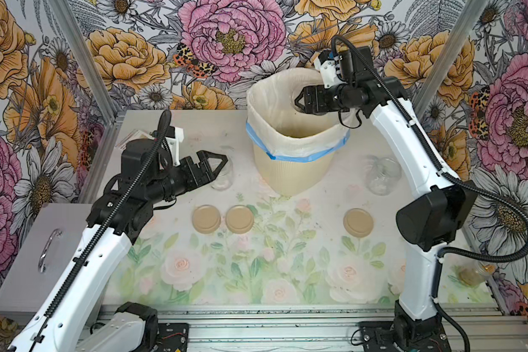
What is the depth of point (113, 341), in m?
0.550
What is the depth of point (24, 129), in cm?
80.0
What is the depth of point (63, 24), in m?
0.951
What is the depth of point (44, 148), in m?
0.876
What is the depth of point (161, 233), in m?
0.927
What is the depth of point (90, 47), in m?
1.049
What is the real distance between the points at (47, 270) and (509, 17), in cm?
127.7
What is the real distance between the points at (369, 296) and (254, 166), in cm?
49.3
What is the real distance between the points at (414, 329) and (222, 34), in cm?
91.5
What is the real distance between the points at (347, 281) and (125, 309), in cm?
54.4
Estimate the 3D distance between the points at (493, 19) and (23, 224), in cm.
135.4
